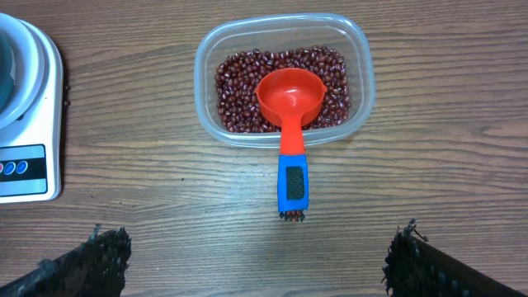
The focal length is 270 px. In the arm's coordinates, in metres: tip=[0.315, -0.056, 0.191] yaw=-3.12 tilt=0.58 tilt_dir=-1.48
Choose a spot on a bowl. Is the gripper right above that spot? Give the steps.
Bowl: at (274, 33)
Spot straight below the gripper: (269, 206)
Offset right in the picture ~ 0.005 m
Offset up in the picture ~ 0.166 m
Picture right, in the arm's axes = (cos(yaw), sin(yaw)) = (cos(-3.12), sin(-3.12)) = (-1.000, -0.022)
Picture up, in the arm's axes = (-sin(yaw), cos(yaw)) = (0.022, -1.000)
Move = offset right * picture right + offset up * picture up = 0.005 * (-1.000, -0.022) + 0.166 * (0.022, -1.000) = (-0.001, -0.166) m
New position = tip + move = (0.315, -0.056) + (-0.001, -0.166) = (0.314, -0.222) m
Distance to move = sqrt((-0.001)**2 + (-0.166)**2) = 0.166 m
Lined up (within 0.02 m)? 0.166 >= 0.02, so no
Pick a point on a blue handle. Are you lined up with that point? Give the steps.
Blue handle: at (292, 184)
Spot straight below the gripper: (269, 206)
Offset right in the picture ~ 0.017 m
Offset up in the picture ~ 0.023 m
Picture right, in the arm's axes = (cos(yaw), sin(yaw)) = (cos(-3.12), sin(-3.12)) = (-1.000, -0.022)
Picture up, in the arm's axes = (-sin(yaw), cos(yaw)) = (0.022, -1.000)
Move = offset right * picture right + offset up * picture up = 0.017 * (-1.000, -0.022) + 0.023 * (0.022, -1.000) = (-0.016, -0.023) m
New position = tip + move = (0.315, -0.056) + (-0.016, -0.023) = (0.299, -0.079) m
Distance to move = sqrt((-0.016)**2 + (-0.023)**2) = 0.028 m
Lined up (within 0.02 m)? 0.028 >= 0.02, so no
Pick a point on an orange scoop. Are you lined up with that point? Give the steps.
Orange scoop: at (290, 90)
Spot straight below the gripper: (269, 206)
Offset right in the picture ~ 0.022 m
Offset up in the picture ~ 0.123 m
Picture right, in the arm's axes = (cos(yaw), sin(yaw)) = (cos(-3.12), sin(-3.12)) = (-1.000, -0.022)
Picture up, in the arm's axes = (-sin(yaw), cos(yaw)) = (0.022, -1.000)
Move = offset right * picture right + offset up * picture up = 0.022 * (-1.000, -0.022) + 0.123 * (0.022, -1.000) = (-0.019, -0.123) m
New position = tip + move = (0.315, -0.056) + (-0.019, -0.123) = (0.296, -0.179) m
Distance to move = sqrt((-0.019)**2 + (-0.123)**2) = 0.124 m
Lined up (within 0.02 m)? 0.124 >= 0.02, so no
